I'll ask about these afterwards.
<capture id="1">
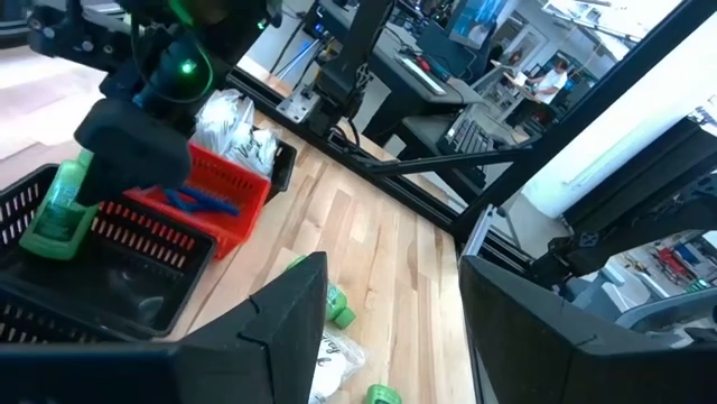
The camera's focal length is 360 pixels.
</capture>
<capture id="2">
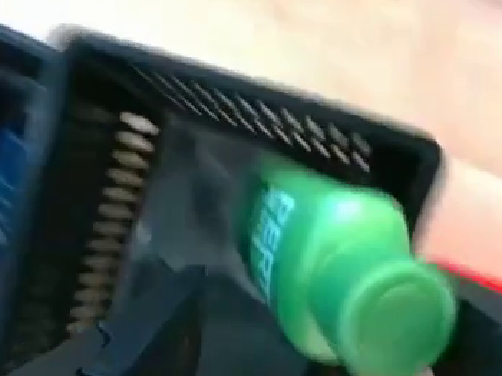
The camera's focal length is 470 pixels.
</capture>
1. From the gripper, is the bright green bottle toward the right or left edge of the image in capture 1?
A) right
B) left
B
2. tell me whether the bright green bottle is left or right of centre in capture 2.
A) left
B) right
B
